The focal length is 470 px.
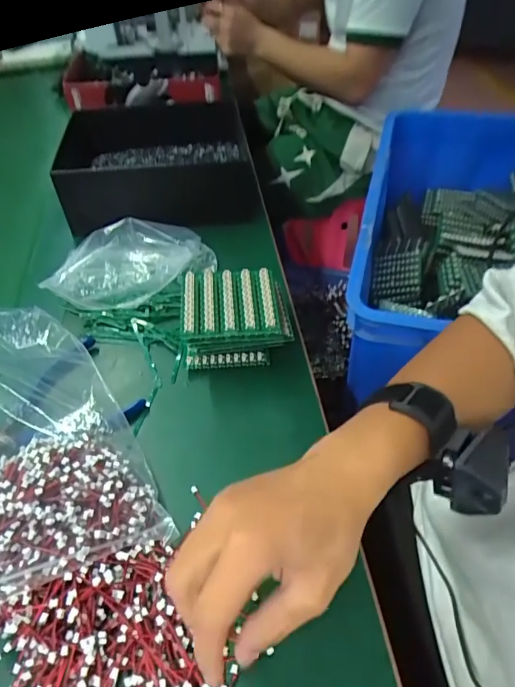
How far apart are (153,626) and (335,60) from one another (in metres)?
1.191

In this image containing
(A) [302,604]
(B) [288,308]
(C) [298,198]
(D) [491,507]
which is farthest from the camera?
(C) [298,198]

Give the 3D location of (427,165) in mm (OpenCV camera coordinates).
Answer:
(378, -397, 1035)

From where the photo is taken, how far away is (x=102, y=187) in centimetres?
56.4

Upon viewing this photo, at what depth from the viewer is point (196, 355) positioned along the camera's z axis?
0.443 m

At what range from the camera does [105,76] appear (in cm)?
81.1

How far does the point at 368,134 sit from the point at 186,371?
1020mm

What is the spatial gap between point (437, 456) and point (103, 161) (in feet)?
1.964

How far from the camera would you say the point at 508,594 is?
0.318 meters

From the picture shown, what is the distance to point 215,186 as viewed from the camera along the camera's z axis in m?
0.562

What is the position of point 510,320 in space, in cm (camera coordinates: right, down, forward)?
(18.0, -1.7, 33.1)

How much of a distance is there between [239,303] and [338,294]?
24.59 inches

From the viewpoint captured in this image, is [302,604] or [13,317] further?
[13,317]

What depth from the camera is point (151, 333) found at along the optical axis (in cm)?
47.9

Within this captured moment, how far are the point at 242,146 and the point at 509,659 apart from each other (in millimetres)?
690

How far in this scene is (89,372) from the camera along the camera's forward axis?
0.405 meters

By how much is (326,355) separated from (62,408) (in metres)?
0.598

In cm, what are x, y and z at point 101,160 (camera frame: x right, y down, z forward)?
(-22.3, -26.2, 66.5)

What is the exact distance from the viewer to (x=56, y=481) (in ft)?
1.077

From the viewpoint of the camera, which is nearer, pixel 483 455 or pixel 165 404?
pixel 483 455

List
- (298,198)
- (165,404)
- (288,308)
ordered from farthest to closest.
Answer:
1. (298,198)
2. (288,308)
3. (165,404)

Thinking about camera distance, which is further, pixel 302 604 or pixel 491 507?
pixel 491 507

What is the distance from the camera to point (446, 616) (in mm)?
418
